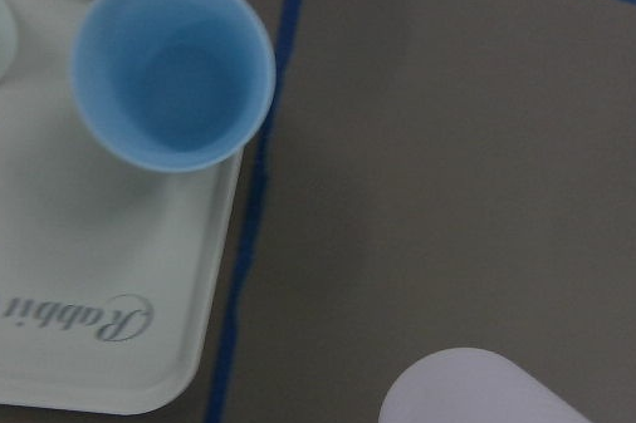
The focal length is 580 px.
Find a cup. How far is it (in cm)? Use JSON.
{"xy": [172, 64], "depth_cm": 30.0}
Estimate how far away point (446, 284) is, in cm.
35.7
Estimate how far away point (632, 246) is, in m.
0.380
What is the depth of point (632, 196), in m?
0.374
